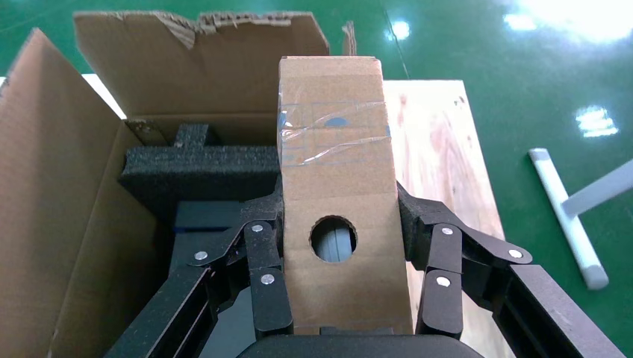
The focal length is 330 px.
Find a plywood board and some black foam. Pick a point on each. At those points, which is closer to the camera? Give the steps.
Plywood board: pixel (438, 158), depth: about 126.7 cm
Black foam: pixel (192, 171), depth: about 41.2 cm
Compare the depths: 41.2 < 126.7
Closer to the camera: black foam
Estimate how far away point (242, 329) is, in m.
0.41
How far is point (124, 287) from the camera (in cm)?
41.8
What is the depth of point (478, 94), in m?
1.55
